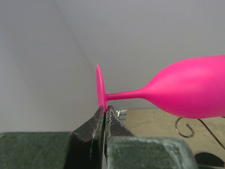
Work out how far the surface at 118,102 is from the surface at 216,120. Give it in millimetres. Digits only.
Answer:
450
Calculate the distance from the surface at 122,61 to the surface at 113,76. Give it in millimetres. Digits only.
Answer:
92
Estimate the distance between the camera and the surface at 143,60. Give it in millimetres. Digits only.
Answer:
521
From the camera, how far is the surface at 113,76, in millimetres? Digits only.
Answer:
608
